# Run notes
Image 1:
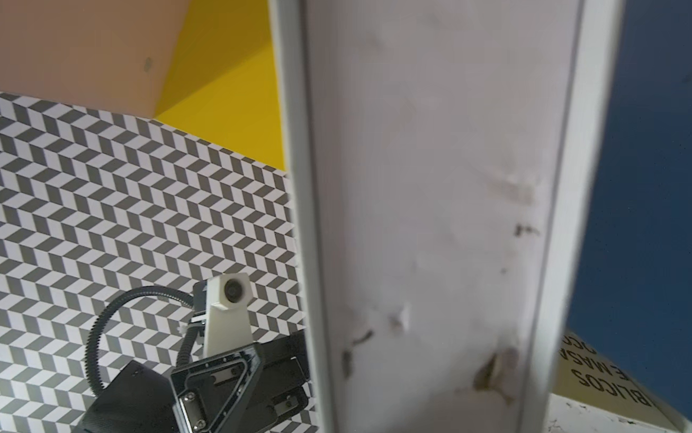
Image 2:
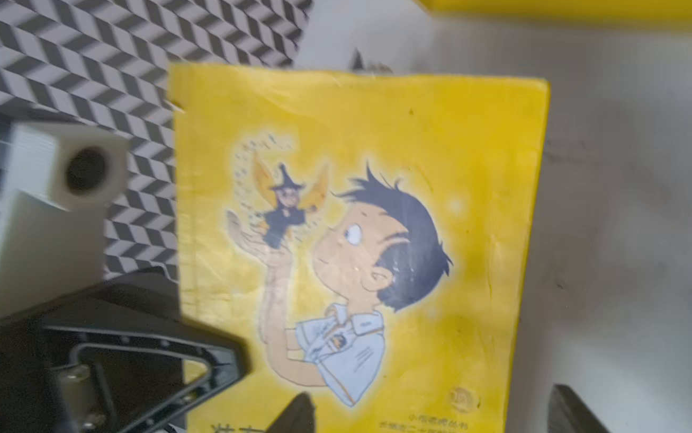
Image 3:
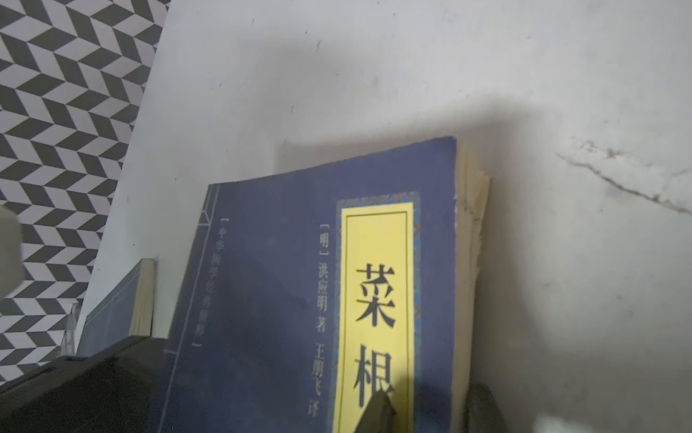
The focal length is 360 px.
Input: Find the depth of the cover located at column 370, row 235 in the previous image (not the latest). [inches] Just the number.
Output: 5.1
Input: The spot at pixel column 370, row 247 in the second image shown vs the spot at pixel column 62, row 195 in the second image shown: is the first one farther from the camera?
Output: no
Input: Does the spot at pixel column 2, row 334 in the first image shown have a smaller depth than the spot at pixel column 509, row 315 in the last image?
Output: no
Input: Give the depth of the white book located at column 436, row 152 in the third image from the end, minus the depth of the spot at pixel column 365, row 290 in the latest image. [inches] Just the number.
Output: -2.4
